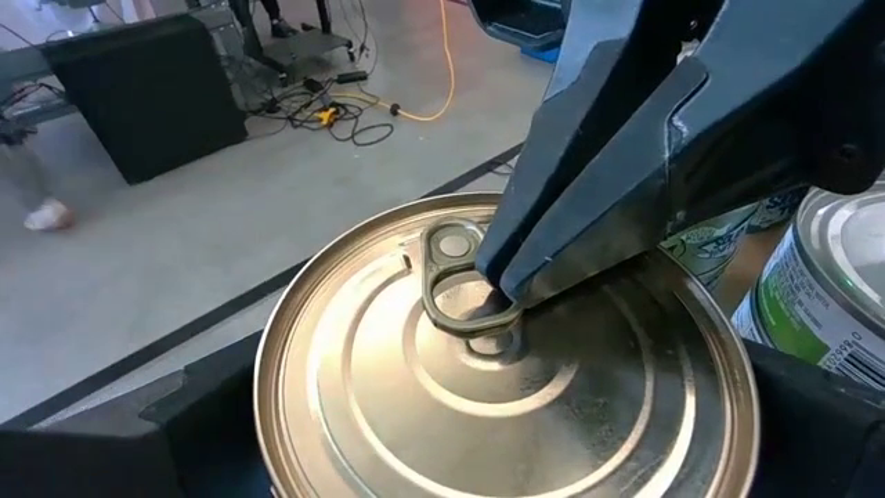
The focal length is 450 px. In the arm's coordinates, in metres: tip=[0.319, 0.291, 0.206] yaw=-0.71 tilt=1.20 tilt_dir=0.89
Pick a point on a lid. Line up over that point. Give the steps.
Lid: at (591, 403)
Going straight down, the gripper lands at: (487, 332)
Offset right in the picture: about 0.020 m
Offset up in the picture: about -0.021 m
Picture right, in the arm's axes = (cos(yaw), sin(yaw)) = (cos(-0.71), sin(-0.71)) = (0.758, -0.652)
Picture up, in the arm's axes = (-sin(yaw), cos(yaw)) = (0.652, 0.758)
Move = offset right * picture right + offset up * picture up = 0.020 * (0.758, -0.652) + (-0.021) * (0.652, 0.758) = (0.001, -0.029) m
Goal = tip + move = (0.319, 0.291) + (0.001, -0.029) = (0.320, 0.262) m
Distance to move = sqrt(0.001^2 + (-0.029)^2) = 0.029 m
Lined up before the move (within 0.02 m)? 0.029 >= 0.02, so no
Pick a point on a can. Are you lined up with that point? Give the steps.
Can: at (809, 311)
Going straight down, the gripper lands at: (487, 332)
Offset right in the picture: about 0.088 m
Offset up in the picture: about 0.011 m
Picture right, in the arm's axes = (cos(yaw), sin(yaw)) = (cos(-0.71), sin(-0.71)) = (0.758, -0.652)
Picture up, in the arm's axes = (-sin(yaw), cos(yaw)) = (0.652, 0.758)
Move = offset right * picture right + offset up * picture up = 0.088 * (0.758, -0.652) + 0.011 * (0.652, 0.758) = (0.074, -0.049) m
Goal = tip + move = (0.319, 0.291) + (0.074, -0.049) = (0.393, 0.242) m
Distance to move = sqrt(0.074^2 + (-0.049)^2) = 0.089 m
Lined up (within 0.02 m)? 0.089 >= 0.02, so no
